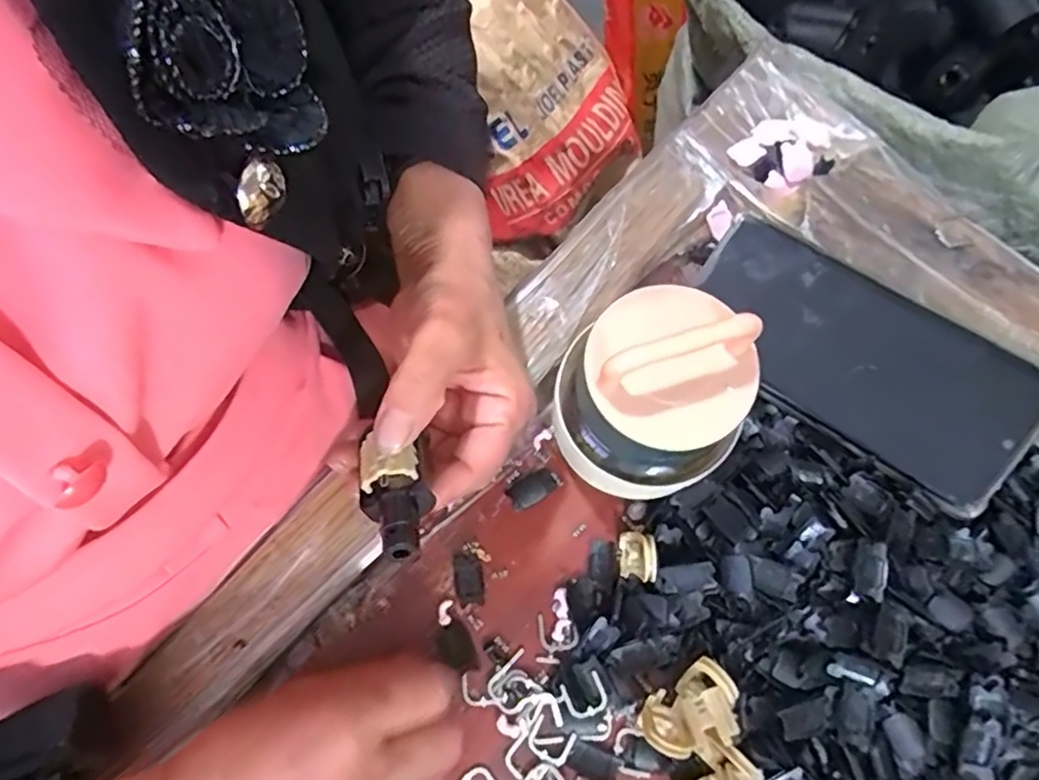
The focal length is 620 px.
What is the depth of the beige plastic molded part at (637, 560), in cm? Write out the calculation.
Opposite edges: (641, 532), (642, 582)
Real span ≈ 2.3 cm
Span in pixels = √((642 - 641)² + (582 - 532)²) = 50 px
Depth = focal length × real span / span in pixels = 620 × 2.3 / 50 = 28.5 cm
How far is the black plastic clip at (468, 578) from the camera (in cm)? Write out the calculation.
Opposite edges: (465, 551), (471, 604)
Real span ≈ 2.6 cm
Span in pixels = √((471 - 465)² + (604 - 551)²) = 53 px
Depth = focal length × real span / span in pixels = 620 × 2.6 / 53 = 30.4 cm
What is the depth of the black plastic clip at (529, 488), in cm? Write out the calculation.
Opposite edges: (510, 501), (558, 476)
Real span ≈ 2.7 cm
Span in pixels = √((558 - 510)² + (501 - 476)²) = 54 px
Depth = focal length × real span / span in pixels = 620 × 2.7 / 54 = 31.0 cm
